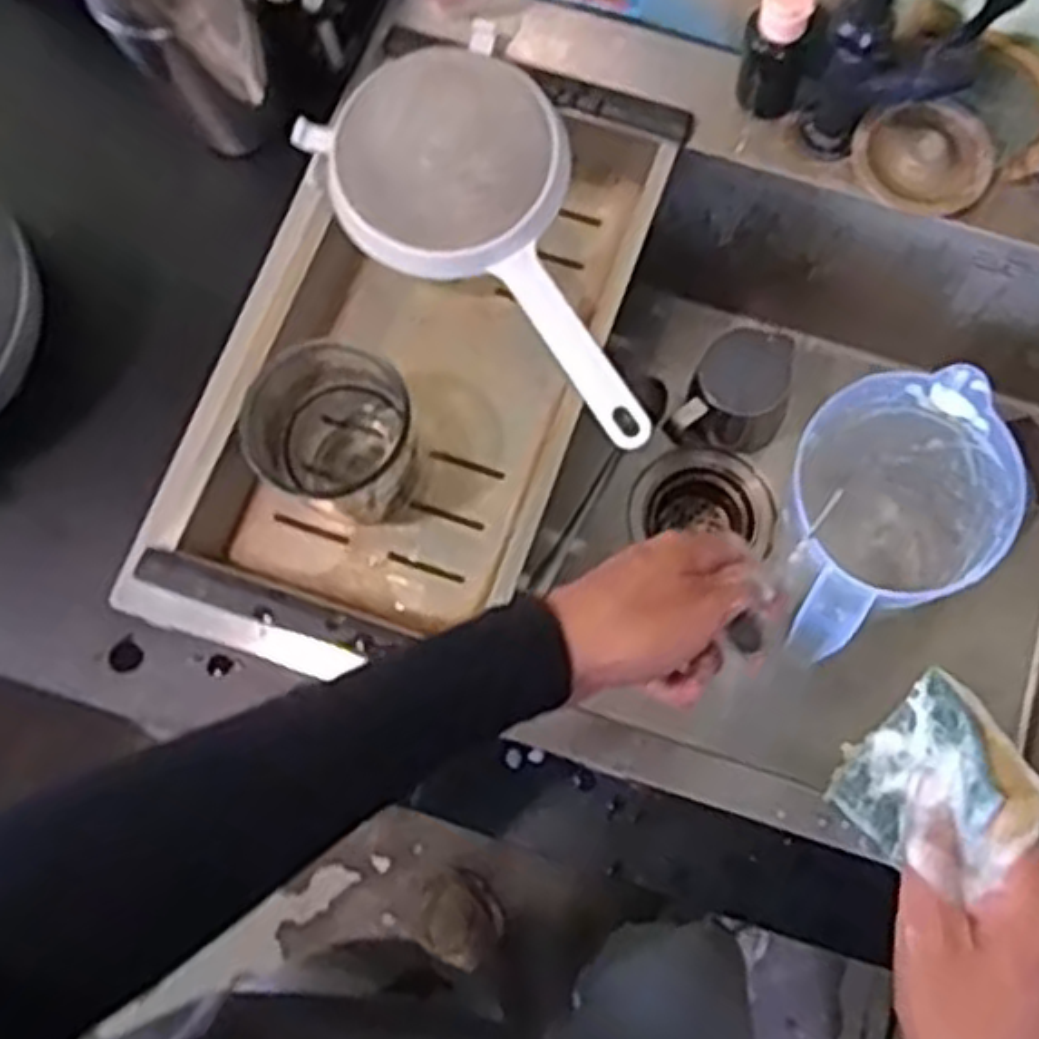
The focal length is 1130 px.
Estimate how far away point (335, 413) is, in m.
0.607
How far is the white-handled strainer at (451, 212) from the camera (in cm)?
65.6
